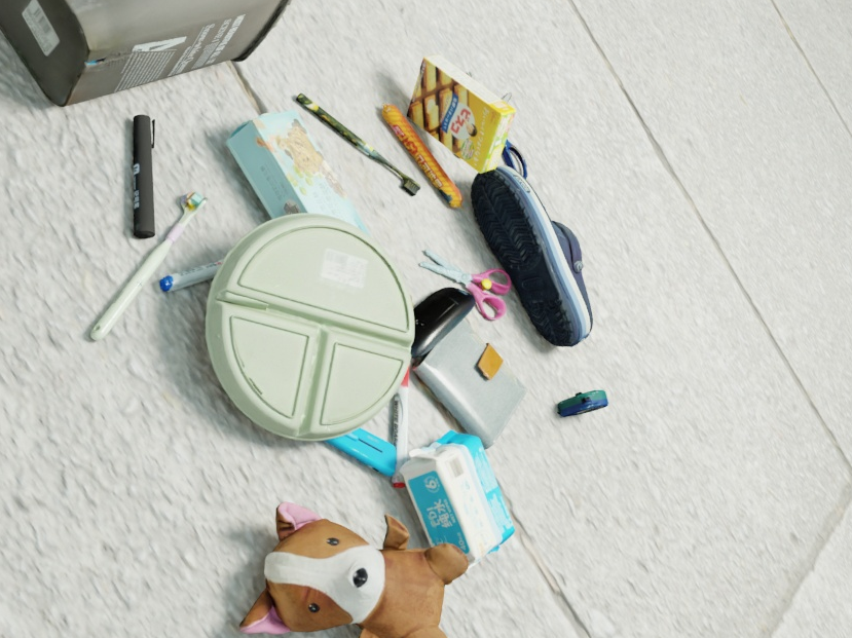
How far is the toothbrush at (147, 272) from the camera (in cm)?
91.0
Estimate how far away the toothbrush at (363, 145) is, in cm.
113.1
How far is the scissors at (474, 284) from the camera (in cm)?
115.9
